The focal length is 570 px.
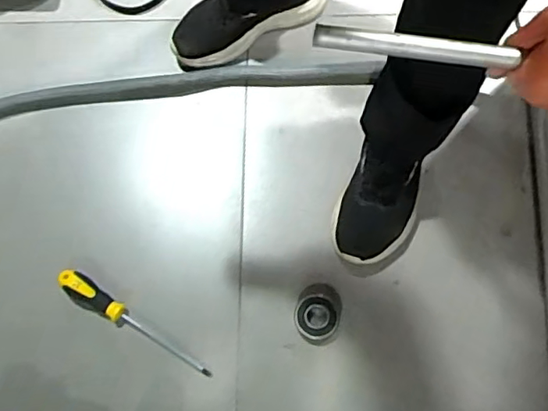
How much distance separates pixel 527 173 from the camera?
819mm

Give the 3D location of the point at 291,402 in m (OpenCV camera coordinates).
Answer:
(0.022, 0.252, 0.724)

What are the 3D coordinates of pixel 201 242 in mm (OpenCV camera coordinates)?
(-107, 54, 827)

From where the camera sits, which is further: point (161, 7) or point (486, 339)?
point (161, 7)

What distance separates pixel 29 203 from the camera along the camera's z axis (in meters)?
0.85

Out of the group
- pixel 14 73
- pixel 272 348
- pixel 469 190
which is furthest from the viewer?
pixel 14 73

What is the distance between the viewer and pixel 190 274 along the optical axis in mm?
806

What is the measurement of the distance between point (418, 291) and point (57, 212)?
0.53 meters

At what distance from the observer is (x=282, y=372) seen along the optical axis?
737 mm

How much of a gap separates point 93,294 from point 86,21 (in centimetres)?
47.1

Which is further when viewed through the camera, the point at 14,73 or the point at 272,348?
the point at 14,73

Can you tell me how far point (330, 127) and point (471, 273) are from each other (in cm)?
29.6

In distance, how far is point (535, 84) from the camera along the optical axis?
0.33 metres

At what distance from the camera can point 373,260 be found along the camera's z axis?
30.17 inches

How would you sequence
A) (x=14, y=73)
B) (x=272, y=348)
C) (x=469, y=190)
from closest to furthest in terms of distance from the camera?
(x=272, y=348) → (x=469, y=190) → (x=14, y=73)

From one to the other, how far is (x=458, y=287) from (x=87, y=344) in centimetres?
52.8

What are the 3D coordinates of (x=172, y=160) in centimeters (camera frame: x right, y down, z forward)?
(-15.6, -6.9, 86.5)

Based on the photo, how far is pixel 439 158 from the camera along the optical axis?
0.84 metres

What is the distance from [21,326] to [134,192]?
239 mm

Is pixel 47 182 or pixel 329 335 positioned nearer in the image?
pixel 329 335

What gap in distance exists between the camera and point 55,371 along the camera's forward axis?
76.9 cm

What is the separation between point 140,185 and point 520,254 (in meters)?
0.56

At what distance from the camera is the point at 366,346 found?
2.497 feet
